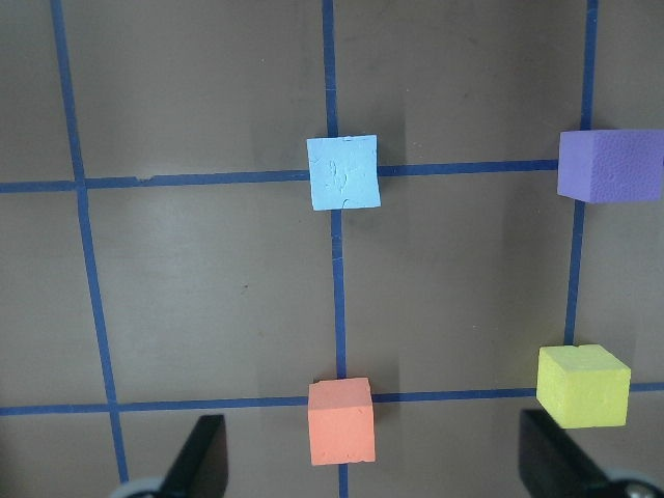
depth excess of the point at x=120, y=480 over the point at x=375, y=91: 0.09 metres
the point at x=322, y=325 camera depth: 0.49 metres
the point at x=146, y=450 camera depth: 0.52 metres
the point at x=247, y=117 observed depth: 0.44 metres
the point at x=383, y=408 distance from lens: 0.51 metres
